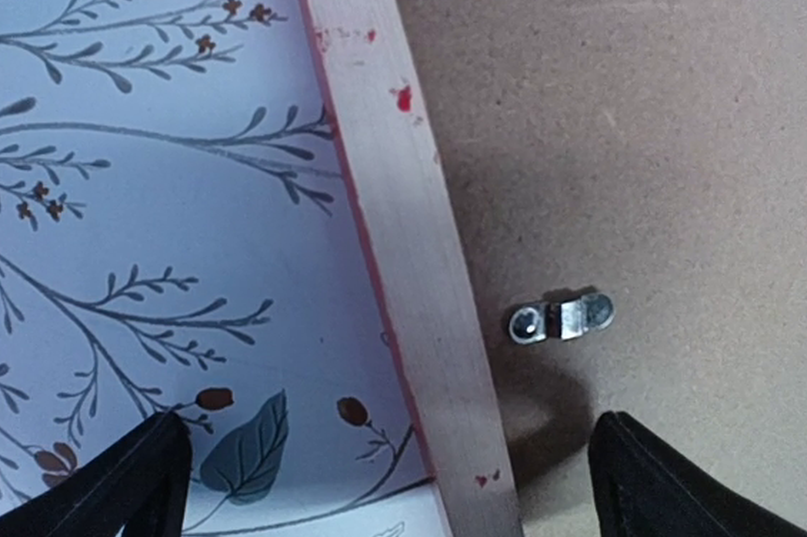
**What's the left-right separation from the fingertips to the grey turn clip at pixel (537,322)?
A: right by 3.2 cm B: left by 3.2 cm**
A

**Looking at this photo, what's the depth of the grey turn clip at pixel (537,322)?
A: 6.9 cm B: 10.0 cm**
B

